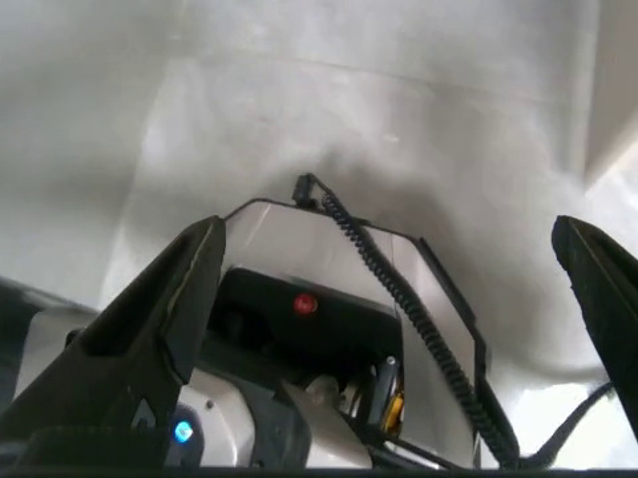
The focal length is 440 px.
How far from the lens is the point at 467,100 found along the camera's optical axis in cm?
74.0

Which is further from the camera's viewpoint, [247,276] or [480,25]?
[480,25]

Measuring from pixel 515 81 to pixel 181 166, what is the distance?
0.714m

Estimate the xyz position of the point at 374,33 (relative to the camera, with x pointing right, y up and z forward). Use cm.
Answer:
(10.6, 39.5, 82.9)

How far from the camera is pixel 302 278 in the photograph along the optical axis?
531 millimetres

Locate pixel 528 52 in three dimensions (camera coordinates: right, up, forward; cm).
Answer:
(35.4, 31.6, 70.4)

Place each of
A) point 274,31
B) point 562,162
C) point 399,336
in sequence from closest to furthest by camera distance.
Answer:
1. point 399,336
2. point 562,162
3. point 274,31

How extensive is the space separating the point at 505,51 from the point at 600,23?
0.481ft

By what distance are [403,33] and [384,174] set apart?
0.271m

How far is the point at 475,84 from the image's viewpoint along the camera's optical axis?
0.737 m

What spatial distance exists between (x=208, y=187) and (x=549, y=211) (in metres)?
0.691

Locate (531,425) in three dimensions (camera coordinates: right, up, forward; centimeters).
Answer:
(33.0, -29.2, 64.7)

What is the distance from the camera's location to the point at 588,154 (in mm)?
636

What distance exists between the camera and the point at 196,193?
993 mm

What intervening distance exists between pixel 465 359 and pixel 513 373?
24.5 cm

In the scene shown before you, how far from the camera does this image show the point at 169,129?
3.342 feet

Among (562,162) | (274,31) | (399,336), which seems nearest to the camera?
(399,336)

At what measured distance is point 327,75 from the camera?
33.98 inches

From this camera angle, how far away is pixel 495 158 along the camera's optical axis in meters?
0.708

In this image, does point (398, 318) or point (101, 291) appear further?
point (101, 291)

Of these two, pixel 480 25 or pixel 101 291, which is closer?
pixel 480 25

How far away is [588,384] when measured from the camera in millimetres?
624

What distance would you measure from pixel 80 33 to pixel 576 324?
99.9 cm
